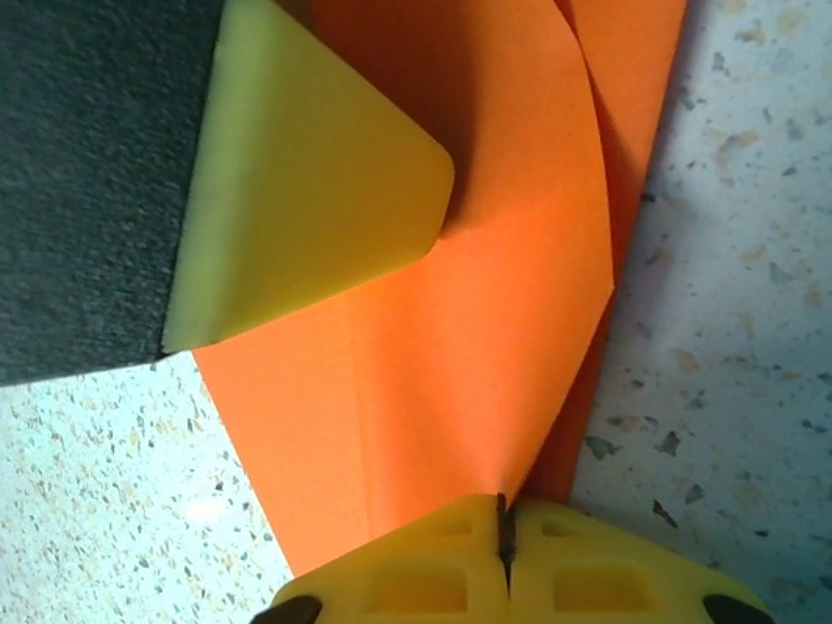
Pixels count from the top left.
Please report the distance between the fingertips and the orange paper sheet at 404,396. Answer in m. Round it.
0.03 m.
